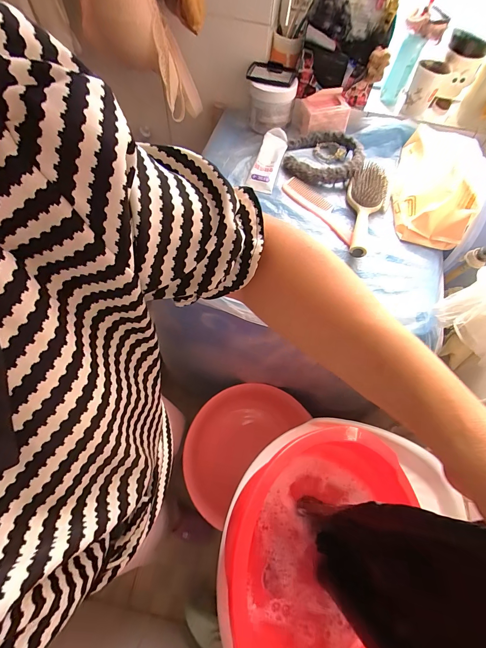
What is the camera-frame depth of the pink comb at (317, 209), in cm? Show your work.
Edges: (286, 180), (351, 235)
Physical span across the view ≈ 16.6 cm
Span in the image = √((351 − 286)² + (235 − 180)²) = 85 px
Focal length ≈ 290 px
Depth = focal length × physical span ÷ span in the image = 290 × 16.6 ÷ 85 = 56.6 cm
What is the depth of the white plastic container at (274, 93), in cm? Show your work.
Edges: (262, 61), (262, 134)
Physical span across the view ≈ 16.0 cm
Span in the image = 134 − 61 = 73 px
Depth = focal length × physical span ÷ span in the image = 290 × 16.0 ÷ 73 = 63.6 cm
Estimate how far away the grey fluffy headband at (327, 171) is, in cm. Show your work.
Edges: (283, 158), (365, 158)
Physical span across the view ≈ 17.2 cm
Span in the image = 365 − 283 = 82 px
Depth = focal length × physical span ÷ span in the image = 290 × 17.2 ÷ 82 = 60.8 cm
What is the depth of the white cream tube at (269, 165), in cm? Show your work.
Edges: (280, 128), (255, 191)
Physical span across the view ≈ 14.4 cm
Span in the image = √((280 − 255)² + (191 − 128)²) = 68 px
Depth = focal length × physical span ÷ span in the image = 290 × 14.4 ÷ 68 = 61.4 cm
